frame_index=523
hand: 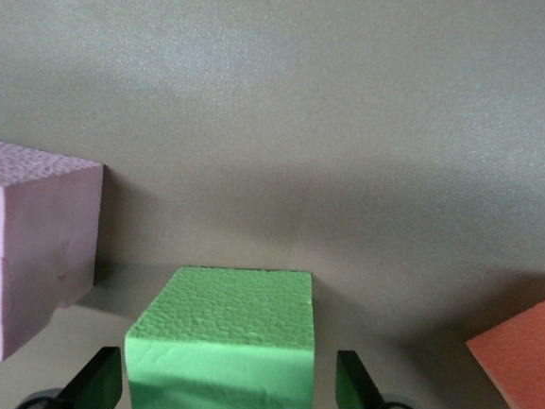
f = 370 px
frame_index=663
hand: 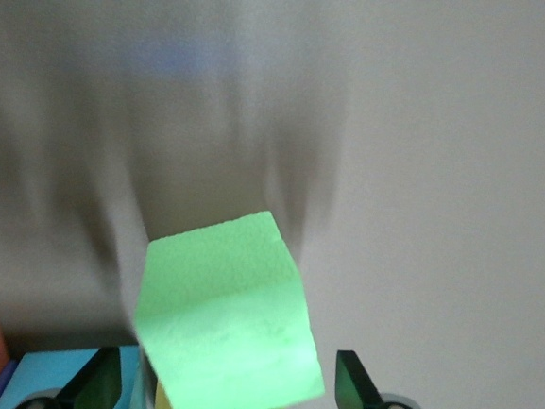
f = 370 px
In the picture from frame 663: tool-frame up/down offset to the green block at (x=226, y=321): Up 36 millimetres
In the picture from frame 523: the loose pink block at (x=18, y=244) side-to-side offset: Left 65 millimetres
